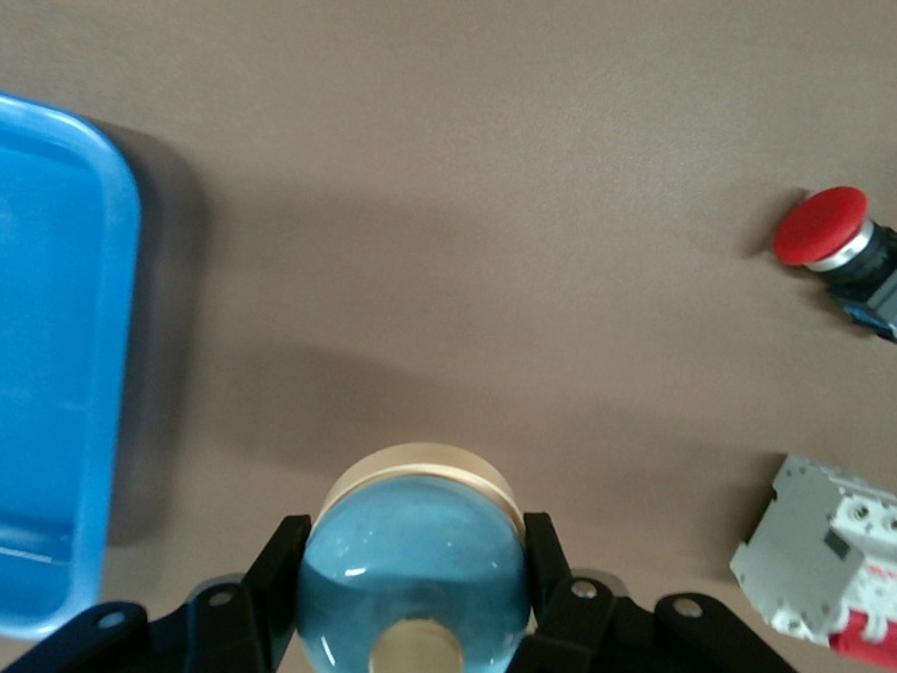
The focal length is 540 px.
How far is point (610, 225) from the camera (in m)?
0.249
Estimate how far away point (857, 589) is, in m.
0.225
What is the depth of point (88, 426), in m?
0.246
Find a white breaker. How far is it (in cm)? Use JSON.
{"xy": [827, 567], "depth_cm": 23.6}
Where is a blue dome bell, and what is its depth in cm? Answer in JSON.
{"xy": [414, 561], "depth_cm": 11.8}
